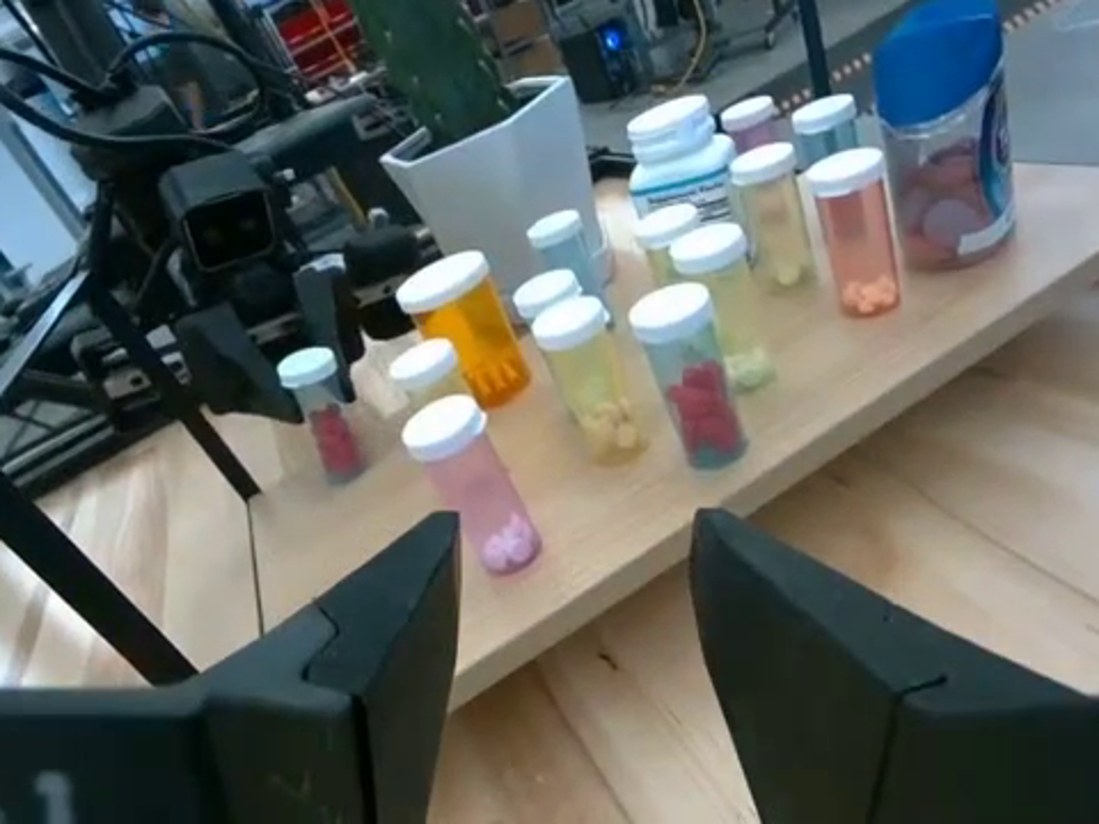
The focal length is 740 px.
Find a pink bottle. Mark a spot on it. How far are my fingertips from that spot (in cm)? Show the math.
Where the fingertips would meet: at (578, 544), depth ≈ 10.9 cm
Pink bottle: at (445, 438), depth ≈ 24.6 cm
Ahead = object depth - fingertip depth = 24.6 - 10.9 = 13.7 cm
Right of the fingertips ≈ -3.1 cm
Down from the fingertips ≈ -1.2 cm
Straight-line distance = √(ahead² + right² + down²) = √(13.7² + (-3.1)² + (-1.2)²) = 14.1 cm
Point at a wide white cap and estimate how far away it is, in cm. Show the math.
Location: (449, 275)
Edge pixels: (399, 303), (485, 260)
Size in the image = √((485 - 399)² + (303 - 260)²) = 96 px
Physical size ≈ 4.7 cm
Depth = focal length × physical size / size in the image = 740 × 4.7 / 96 = 36.2 cm
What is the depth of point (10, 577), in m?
0.50
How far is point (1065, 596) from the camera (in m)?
0.21
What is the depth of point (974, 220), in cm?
29.9
